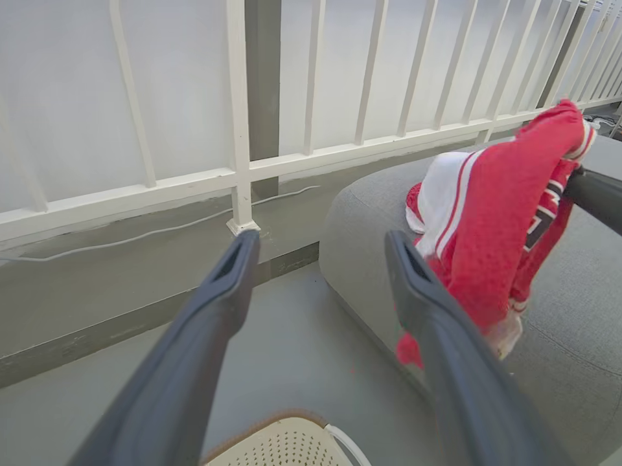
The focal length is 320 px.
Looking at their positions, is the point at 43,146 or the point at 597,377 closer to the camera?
the point at 597,377

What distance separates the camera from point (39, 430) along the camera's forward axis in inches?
20.16

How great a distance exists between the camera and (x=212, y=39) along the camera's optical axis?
793mm

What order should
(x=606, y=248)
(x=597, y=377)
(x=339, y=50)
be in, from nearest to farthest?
1. (x=597, y=377)
2. (x=606, y=248)
3. (x=339, y=50)

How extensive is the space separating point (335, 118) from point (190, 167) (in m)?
0.563

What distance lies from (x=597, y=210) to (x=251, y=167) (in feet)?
2.299

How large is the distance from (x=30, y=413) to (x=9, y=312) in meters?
0.205

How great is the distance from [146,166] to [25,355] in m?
0.412

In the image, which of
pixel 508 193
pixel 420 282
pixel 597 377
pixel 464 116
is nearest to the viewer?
pixel 420 282

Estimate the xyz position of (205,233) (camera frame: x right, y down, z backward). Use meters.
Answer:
(-0.287, 0.000, -0.859)

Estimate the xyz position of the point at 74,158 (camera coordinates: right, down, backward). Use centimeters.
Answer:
(-59.6, -18.7, -76.9)

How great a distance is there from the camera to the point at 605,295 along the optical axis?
396 mm

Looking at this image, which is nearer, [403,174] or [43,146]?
[403,174]

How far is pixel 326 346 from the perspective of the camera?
0.694 meters

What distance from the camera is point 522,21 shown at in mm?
1134

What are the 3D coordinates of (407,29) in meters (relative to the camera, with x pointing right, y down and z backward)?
(0.323, -0.680, -1.016)

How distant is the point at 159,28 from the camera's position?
0.722 meters

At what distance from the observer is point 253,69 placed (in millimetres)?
860

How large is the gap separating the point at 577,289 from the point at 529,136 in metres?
0.329

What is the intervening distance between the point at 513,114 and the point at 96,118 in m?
1.668

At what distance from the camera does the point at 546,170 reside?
0.171 m

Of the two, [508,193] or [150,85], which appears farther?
[150,85]

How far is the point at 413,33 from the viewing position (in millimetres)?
1034
